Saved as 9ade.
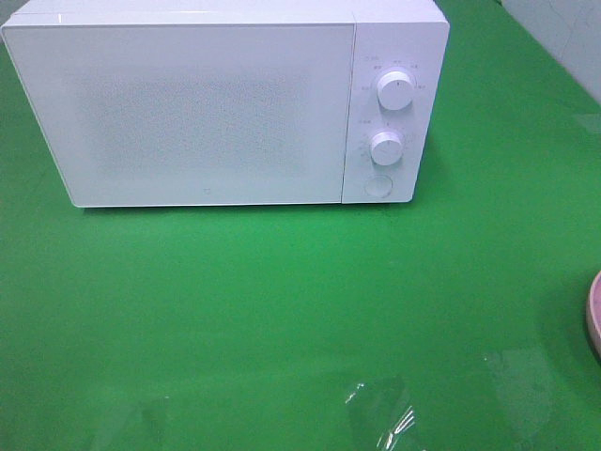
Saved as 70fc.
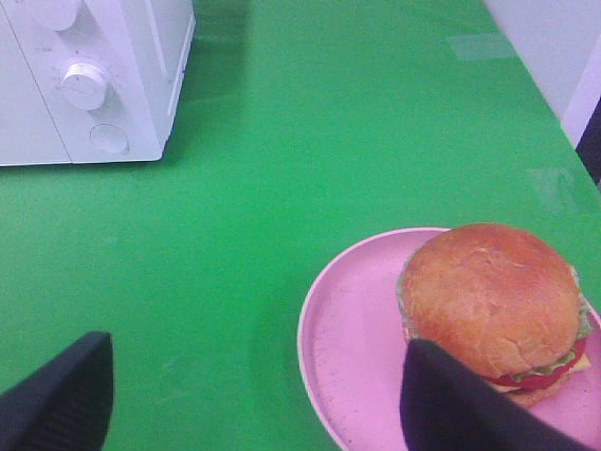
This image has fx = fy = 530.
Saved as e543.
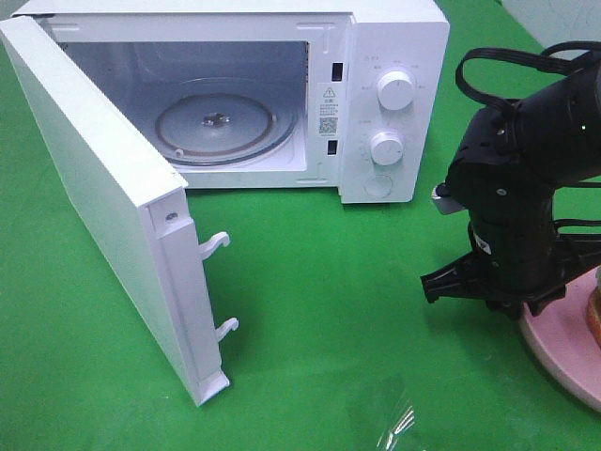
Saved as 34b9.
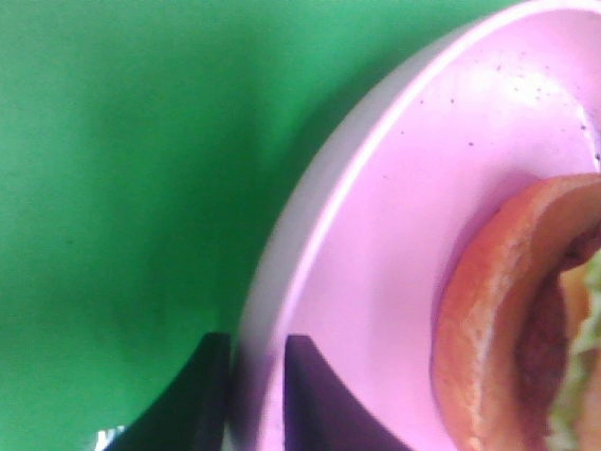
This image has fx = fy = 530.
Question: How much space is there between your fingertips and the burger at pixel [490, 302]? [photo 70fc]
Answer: Around 8.4 inches

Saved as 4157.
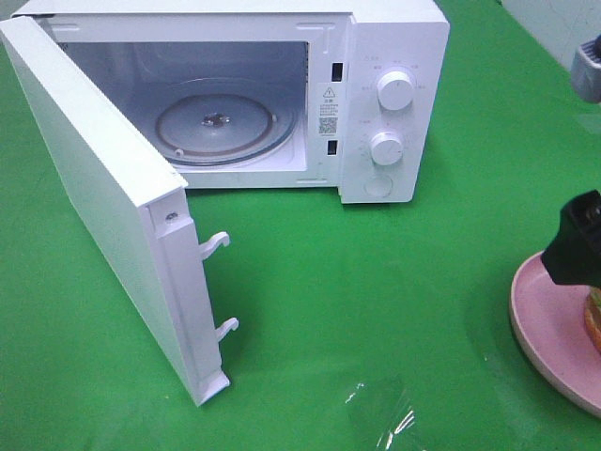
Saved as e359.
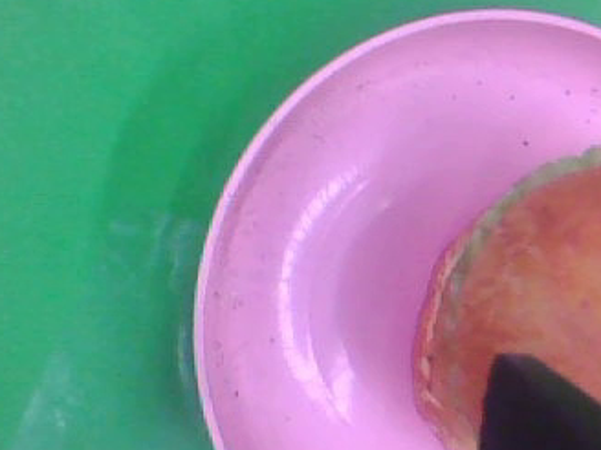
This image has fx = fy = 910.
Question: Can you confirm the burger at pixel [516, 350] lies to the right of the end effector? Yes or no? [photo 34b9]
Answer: Yes

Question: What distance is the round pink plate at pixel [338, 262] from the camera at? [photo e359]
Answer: Around 12.5 inches

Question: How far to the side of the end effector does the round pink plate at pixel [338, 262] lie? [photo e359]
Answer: 1.9 inches right

